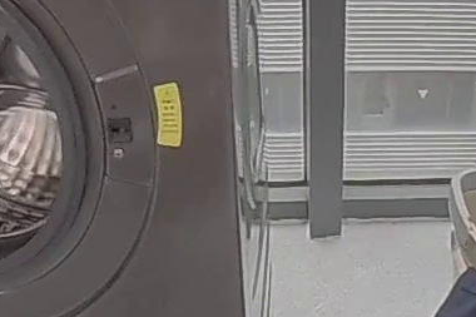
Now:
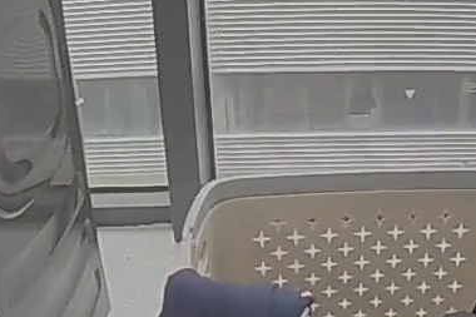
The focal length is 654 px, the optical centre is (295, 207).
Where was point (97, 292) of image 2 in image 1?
[266, 288]
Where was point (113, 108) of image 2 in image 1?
hidden
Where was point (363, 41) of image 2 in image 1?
out of view
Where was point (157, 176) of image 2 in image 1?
[283, 170]
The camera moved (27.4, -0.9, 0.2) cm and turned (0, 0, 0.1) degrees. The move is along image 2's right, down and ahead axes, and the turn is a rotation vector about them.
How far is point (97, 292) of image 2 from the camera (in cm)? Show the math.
Match in image 1: (266, 288)
Lens distortion: too large to triangulate
Depth ≈ 101.2 cm
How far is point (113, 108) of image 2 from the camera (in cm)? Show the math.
Match in image 1: hidden, so can't triangulate
Depth ≈ 132.6 cm
